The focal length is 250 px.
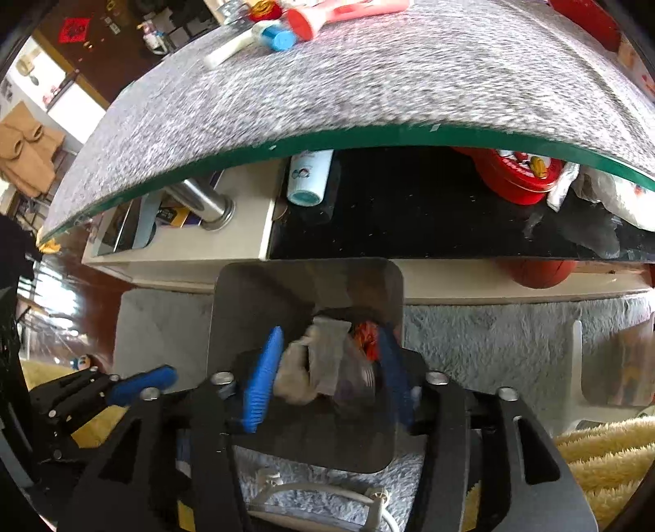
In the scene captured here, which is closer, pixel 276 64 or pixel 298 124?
pixel 298 124

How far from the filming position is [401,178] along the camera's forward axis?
0.26 m

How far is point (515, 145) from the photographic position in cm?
6.1

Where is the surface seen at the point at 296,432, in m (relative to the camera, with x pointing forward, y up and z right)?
(0.190, -0.146, -0.028)

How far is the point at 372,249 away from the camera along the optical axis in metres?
0.24

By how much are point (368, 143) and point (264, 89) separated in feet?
0.20

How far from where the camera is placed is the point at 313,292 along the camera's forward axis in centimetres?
22.8

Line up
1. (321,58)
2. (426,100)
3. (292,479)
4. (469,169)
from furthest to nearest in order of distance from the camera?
(292,479), (469,169), (321,58), (426,100)

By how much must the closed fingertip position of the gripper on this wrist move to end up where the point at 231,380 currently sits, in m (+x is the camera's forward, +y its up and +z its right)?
(-0.050, -0.003, -0.035)

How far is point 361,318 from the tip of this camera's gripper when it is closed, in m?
0.08

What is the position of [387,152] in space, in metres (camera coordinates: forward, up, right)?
(0.277, 0.142, 0.073)

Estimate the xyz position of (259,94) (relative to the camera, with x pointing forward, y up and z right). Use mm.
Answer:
(93, 81, -31)

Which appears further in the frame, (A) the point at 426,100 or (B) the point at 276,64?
(B) the point at 276,64

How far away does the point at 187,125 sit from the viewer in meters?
0.11

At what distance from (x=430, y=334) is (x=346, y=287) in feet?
0.82

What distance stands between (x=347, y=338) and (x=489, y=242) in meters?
0.17

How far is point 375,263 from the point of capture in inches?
8.60

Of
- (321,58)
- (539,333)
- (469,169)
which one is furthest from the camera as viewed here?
(539,333)

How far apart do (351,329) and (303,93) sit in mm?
175

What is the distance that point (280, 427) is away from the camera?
195 mm

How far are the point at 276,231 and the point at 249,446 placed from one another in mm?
231

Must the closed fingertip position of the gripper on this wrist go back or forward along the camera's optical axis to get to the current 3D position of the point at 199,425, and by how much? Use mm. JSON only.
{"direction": "back", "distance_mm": 74}

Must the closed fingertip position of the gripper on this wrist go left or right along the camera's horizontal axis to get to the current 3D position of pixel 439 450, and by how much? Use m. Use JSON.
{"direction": "right", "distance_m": 0.028}

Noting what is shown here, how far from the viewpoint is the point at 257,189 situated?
0.30 meters

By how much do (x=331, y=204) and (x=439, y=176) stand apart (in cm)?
12.6

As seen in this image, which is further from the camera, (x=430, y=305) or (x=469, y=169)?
(x=430, y=305)

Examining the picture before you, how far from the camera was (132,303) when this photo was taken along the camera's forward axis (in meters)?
0.61
